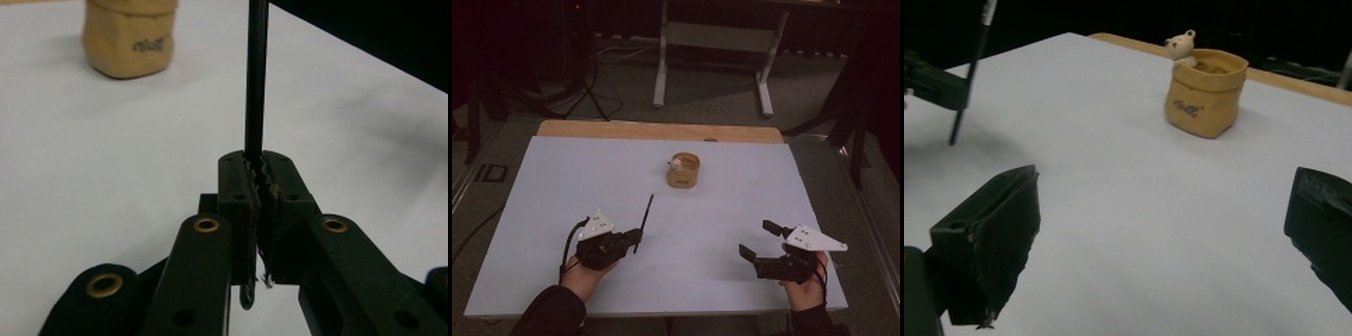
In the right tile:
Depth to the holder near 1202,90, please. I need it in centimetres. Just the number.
30.8
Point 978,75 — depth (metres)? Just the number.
0.518
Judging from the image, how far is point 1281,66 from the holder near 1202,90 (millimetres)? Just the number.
2003
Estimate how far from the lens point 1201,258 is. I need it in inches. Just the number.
8.9
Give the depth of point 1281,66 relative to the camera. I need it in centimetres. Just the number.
198.0
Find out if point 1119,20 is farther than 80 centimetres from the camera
Yes
